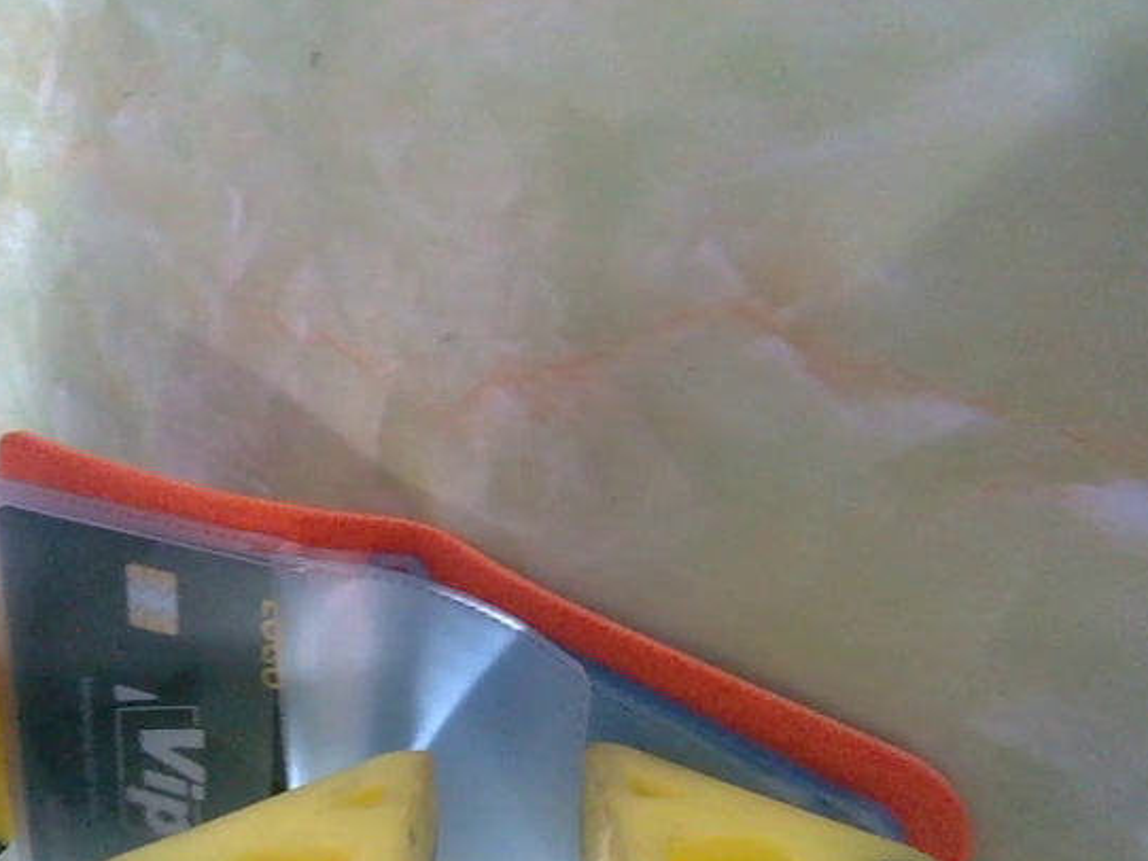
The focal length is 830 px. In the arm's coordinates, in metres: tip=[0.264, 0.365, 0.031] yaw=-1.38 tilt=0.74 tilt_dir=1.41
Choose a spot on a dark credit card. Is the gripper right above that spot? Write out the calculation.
Dark credit card: pixel (141, 641)
Where the gripper would land: (538, 764)
Gap right in the image ≈ -0.057 m
Gap up in the image ≈ 0.007 m
Image right, in the arm's axes = (cos(yaw), sin(yaw)) = (cos(-1.38), sin(-1.38)) = (0.190, -0.982)
Image up, in the arm's axes = (-sin(yaw), cos(yaw)) = (0.982, 0.190)
Move = gap right * image right + gap up * image up = -0.057 * (0.190, -0.982) + 0.007 * (0.982, 0.190) = (-0.004, 0.057) m
Target = tip + move = (0.264, 0.365) + (-0.004, 0.057) = (0.260, 0.422) m
Distance to move = sqrt((-0.004)^2 + 0.057^2) = 0.057 m
Lined up (within 0.02 m)? 0.057 >= 0.02, so no
